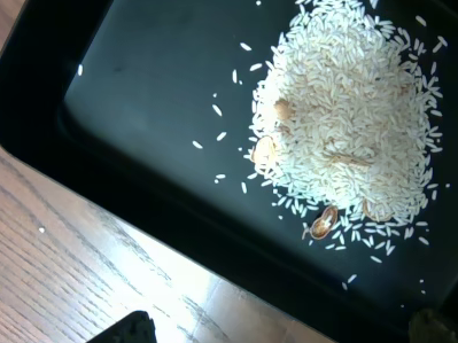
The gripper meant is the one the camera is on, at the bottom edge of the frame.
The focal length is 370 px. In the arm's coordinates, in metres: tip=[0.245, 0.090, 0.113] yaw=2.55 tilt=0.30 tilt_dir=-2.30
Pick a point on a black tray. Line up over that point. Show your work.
Black tray: pixel (140, 94)
Spot straight below the gripper: (270, 223)
Error right in the image ~ -0.071 m
Error up in the image ~ 0.072 m
Image right, in the arm's axes = (cos(yaw), sin(yaw)) = (cos(2.55), sin(2.55)) = (-0.830, 0.558)
Image up, in the arm's axes = (-sin(yaw), cos(yaw)) = (-0.558, -0.830)
Move = error right * image right + error up * image up = -0.071 * (-0.830, 0.558) + 0.072 * (-0.558, -0.830) = (0.019, -0.099) m
New position = tip + move = (0.245, 0.090) + (0.019, -0.099) = (0.264, -0.009) m
Length of the move = sqrt(0.019**2 + (-0.099)**2) = 0.101 m
Lined up before moving (within 0.02 m)? 0.101 >= 0.02, so no
